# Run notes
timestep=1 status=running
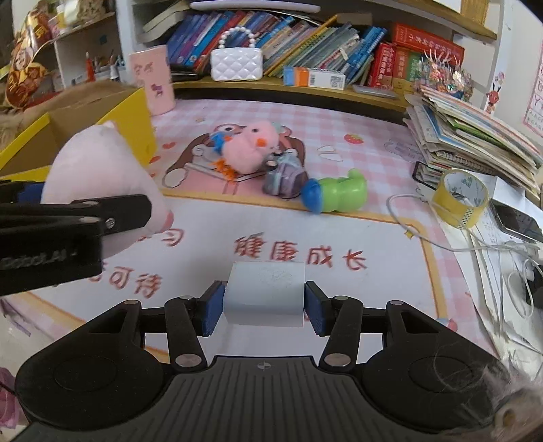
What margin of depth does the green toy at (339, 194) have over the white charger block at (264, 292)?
144 millimetres.
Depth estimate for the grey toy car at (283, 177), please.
297 millimetres.
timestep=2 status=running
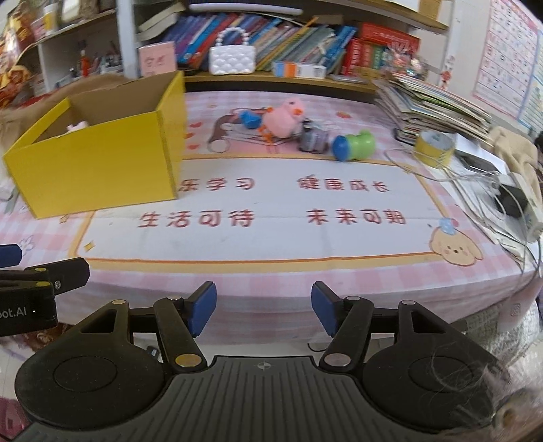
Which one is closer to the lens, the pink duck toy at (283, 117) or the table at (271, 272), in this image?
The table.
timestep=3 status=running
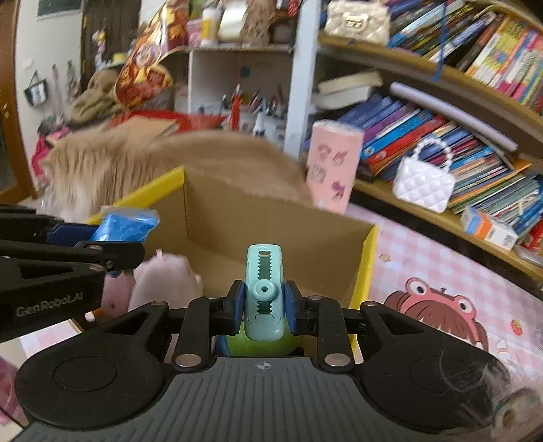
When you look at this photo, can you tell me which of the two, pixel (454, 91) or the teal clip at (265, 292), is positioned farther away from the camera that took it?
Pixel (454, 91).
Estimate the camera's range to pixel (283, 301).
128 millimetres.
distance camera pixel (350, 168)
394 millimetres.
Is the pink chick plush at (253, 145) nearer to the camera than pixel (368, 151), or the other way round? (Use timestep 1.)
The pink chick plush at (253, 145).
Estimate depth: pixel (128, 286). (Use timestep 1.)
228 millimetres.
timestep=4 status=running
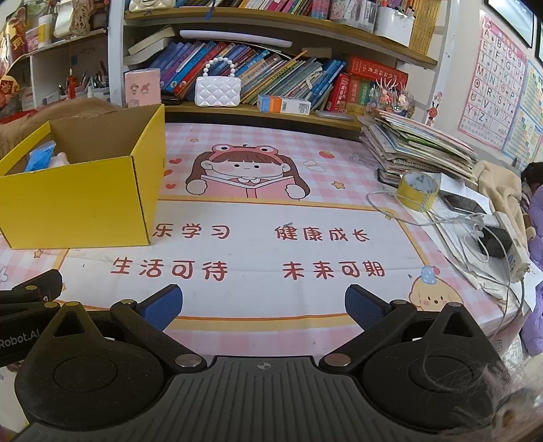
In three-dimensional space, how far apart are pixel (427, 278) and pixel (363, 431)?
343 millimetres.
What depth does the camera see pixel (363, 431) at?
33 millimetres.
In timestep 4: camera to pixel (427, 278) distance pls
298 millimetres.
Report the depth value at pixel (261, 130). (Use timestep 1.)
292 millimetres.
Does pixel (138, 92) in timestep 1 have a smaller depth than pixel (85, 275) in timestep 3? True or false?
False.
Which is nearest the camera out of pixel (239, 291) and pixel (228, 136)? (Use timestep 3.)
Pixel (239, 291).
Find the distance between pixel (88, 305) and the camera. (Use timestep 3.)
84 millimetres.
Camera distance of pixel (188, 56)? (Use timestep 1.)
573 millimetres.
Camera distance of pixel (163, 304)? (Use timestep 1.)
217 millimetres.
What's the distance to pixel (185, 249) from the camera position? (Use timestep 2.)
256 millimetres.
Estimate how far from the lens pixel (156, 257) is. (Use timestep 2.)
247 millimetres.
